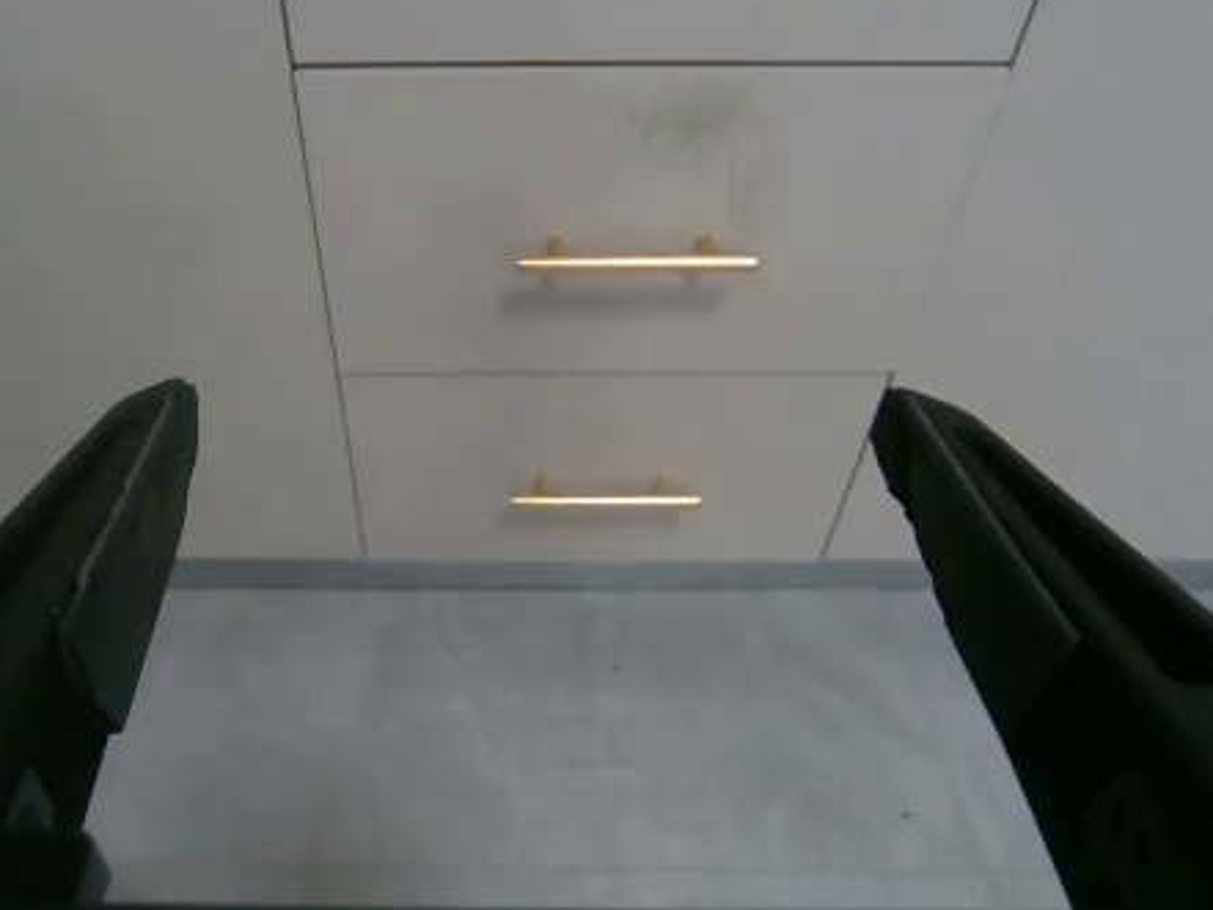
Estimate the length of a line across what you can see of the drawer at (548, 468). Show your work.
Physical size ≈ 41.7 cm
Edge pixels: (356, 469), (854, 467)
Size in the image = √((854 - 356)² + (469 - 467)²) = 498 px
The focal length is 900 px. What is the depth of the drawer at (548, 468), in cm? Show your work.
Distance = focal length · physical size / size in the image = 900 · 41.7 / 498 = 75.4 cm
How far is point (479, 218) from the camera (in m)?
0.58
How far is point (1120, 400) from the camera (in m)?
0.69
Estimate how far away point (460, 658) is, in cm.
80.6
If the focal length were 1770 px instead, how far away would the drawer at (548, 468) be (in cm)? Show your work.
Distance = focal length · physical size / size in the image = 1770 · 41.7 / 498 = 148.2 cm
